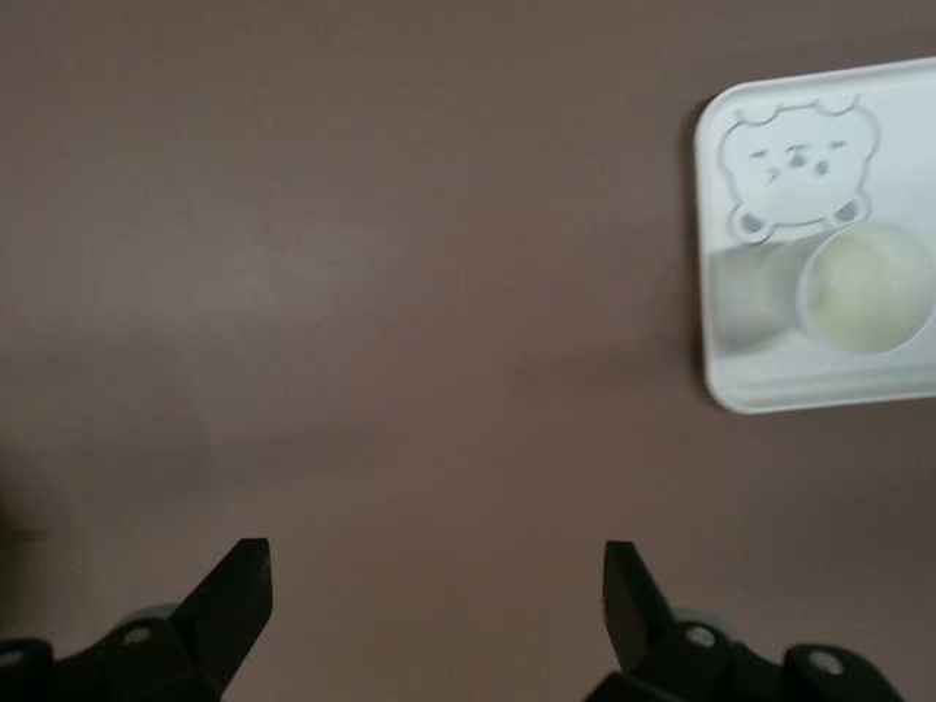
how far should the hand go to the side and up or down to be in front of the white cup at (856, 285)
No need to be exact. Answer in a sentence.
The planar move that aligns the end effector with the white cup at (856, 285) is 11 inches to the right and 4 inches up.
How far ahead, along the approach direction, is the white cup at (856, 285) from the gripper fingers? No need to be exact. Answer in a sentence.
The gripper's remaining advance to be level with the white cup at (856, 285) is 9 inches.
